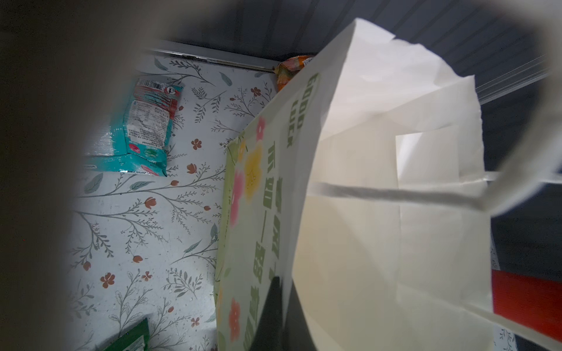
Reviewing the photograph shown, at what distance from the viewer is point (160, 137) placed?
288 millimetres

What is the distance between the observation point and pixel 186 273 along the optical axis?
294mm

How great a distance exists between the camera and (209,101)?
34.8cm

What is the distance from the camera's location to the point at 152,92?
0.293 m

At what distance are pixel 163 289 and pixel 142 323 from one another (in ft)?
0.135

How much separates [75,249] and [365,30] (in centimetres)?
38.4

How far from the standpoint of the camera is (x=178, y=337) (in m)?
0.278

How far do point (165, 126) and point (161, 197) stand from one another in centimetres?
10.0

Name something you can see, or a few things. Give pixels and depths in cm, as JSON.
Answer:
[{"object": "wall", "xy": [436, 29], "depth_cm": 37.7}]

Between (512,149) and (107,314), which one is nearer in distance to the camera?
(107,314)

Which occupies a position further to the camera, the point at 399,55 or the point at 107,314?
the point at 107,314

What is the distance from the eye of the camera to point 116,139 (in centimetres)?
26.4

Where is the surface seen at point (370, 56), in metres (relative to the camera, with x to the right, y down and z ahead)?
(0.039, -0.049, 0.086)

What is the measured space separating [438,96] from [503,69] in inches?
25.16

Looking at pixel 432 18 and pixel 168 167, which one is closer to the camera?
pixel 168 167

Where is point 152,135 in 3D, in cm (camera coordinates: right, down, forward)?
(-18.3, -5.3, 27.9)

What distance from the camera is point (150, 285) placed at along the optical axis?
278 millimetres

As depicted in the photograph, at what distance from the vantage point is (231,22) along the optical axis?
341 millimetres
